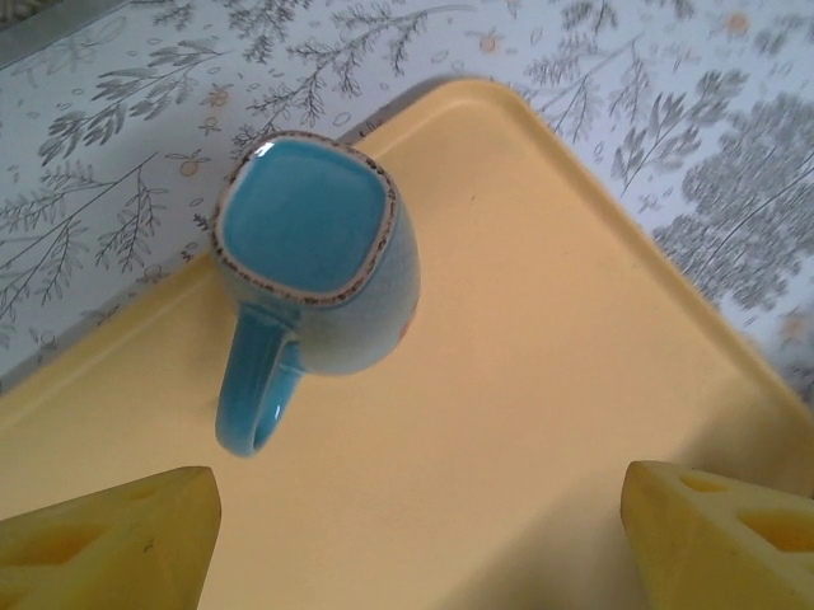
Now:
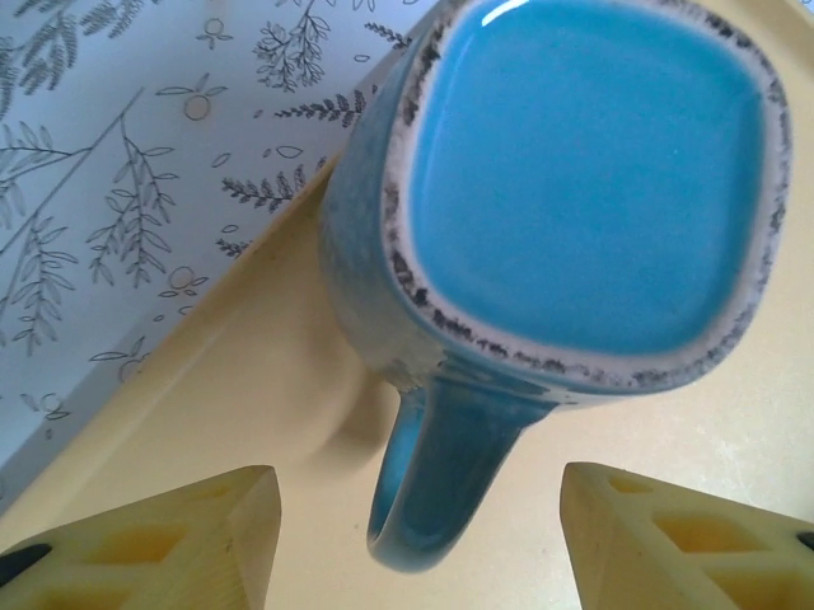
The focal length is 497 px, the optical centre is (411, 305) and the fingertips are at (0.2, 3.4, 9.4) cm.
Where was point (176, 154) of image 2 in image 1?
[168, 194]
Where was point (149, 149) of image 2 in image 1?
[152, 189]
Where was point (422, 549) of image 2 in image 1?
[242, 424]
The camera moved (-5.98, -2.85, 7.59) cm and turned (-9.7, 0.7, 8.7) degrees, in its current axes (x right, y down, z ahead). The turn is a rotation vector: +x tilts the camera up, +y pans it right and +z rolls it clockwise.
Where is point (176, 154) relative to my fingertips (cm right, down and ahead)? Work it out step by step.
Match in image 1: (168, 194)
Lens distortion: small
Without the rotation = (168, 194) rotated by (9.7, -0.7, -8.7) degrees = (127, 142)
Disparity in x = 127 - 176 = -49 px
Pixels from centre = 127 - 411 = -284 px
Depth = (focal length * move right - pixels from centre * move ahead) / disparity = (497 * (-5.98) - (-284) * 7.59) / (-49) = (-2972.06 - (-2155.56)) / (-49) = -816.5 / (-49) = 16.7 cm
Right of the camera = (x - centre x) * depth / focal length = (176 - 411) * 16.7 / 497 = -7.9 cm
Down from the camera = (y - centre y) * depth / focal length = (154 - 305) * 16.7 / 497 = -5.1 cm
From the fingertips = (right, down, depth) - fingertips = (-7.9, -5.1, 16.7) - (0.2, 3.4, 9.4) = (-8.1, -8.5, 7.3) cm
Would closing now pinch that exact spot? no
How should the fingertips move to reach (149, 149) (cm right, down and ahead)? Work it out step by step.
Match in image 1: (152, 189)
Lens distortion: small
Without the rotation = (152, 189) rotated by (9.7, -0.7, -8.7) degrees = (109, 139)
Disparity in x = 109 - 149 = -40 px
Pixels from centre = 109 - 411 = -302 px
Depth = (focal length * move right - pixels from centre * move ahead) / disparity = (497 * (-5.98) - (-302) * 7.59) / (-40) = (-2972.06 - (-2292.18)) / (-40) = -679.88 / (-40) = 17.0 cm
Right of the camera ≈ -9.1 cm
Down from the camera ≈ -5.4 cm
From the fingertips = (right, down, depth) - fingertips = (-9.1, -5.4, 17.0) - (0.2, 3.4, 9.4) = (-9.3, -8.8, 7.6) cm
Would closing now pinch that exact spot? no
